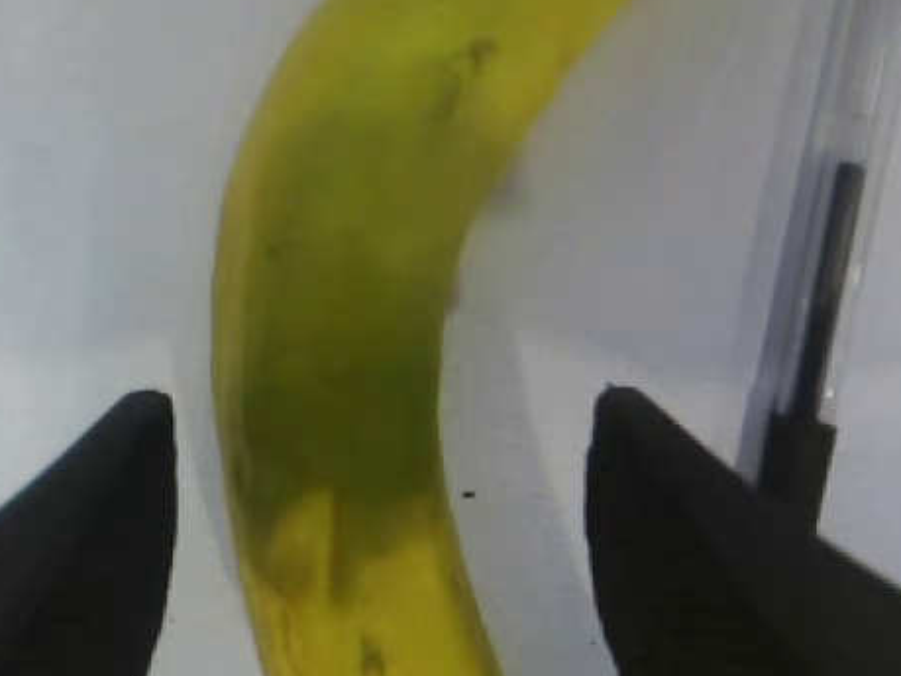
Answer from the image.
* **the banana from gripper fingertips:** 4.5 cm
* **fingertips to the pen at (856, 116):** 10.1 cm
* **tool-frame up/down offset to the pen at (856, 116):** 2.8 cm up
